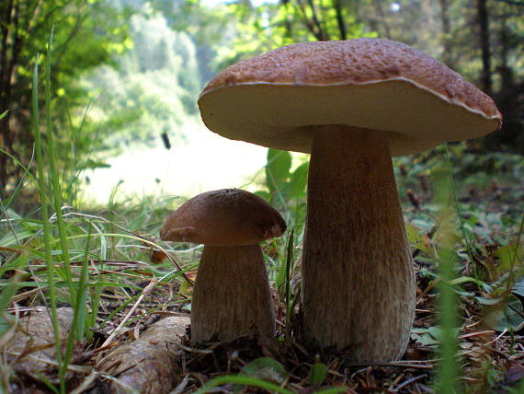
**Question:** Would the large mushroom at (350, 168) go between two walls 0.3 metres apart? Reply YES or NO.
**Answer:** YES

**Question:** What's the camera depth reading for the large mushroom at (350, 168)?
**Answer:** Around 0.213 metres.

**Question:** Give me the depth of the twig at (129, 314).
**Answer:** The twig at (129, 314) sits about 0.210 metres away.

